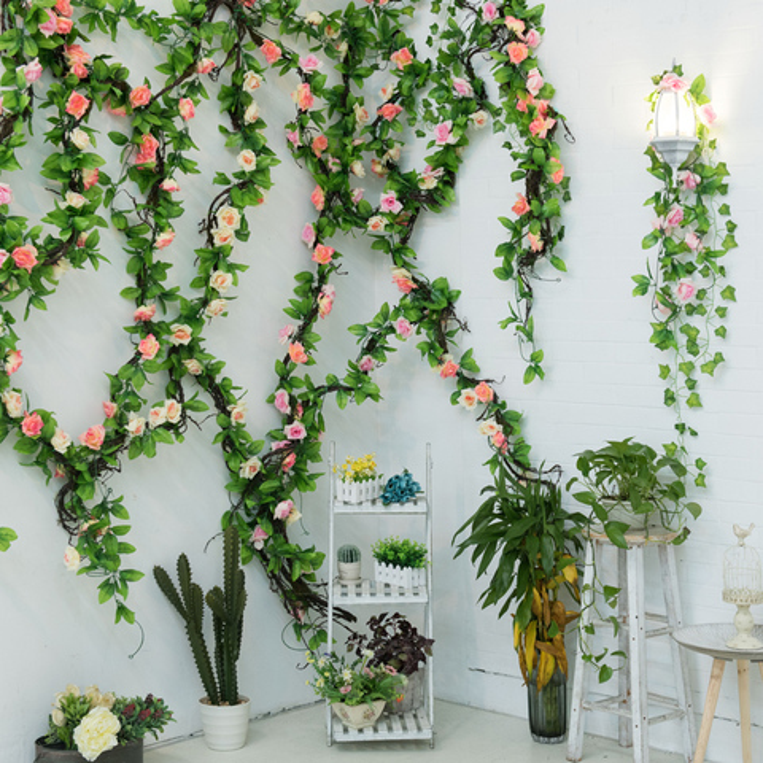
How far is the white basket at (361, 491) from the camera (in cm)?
414.5
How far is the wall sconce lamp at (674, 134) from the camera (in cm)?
361.9
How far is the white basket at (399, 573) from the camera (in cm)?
418.0
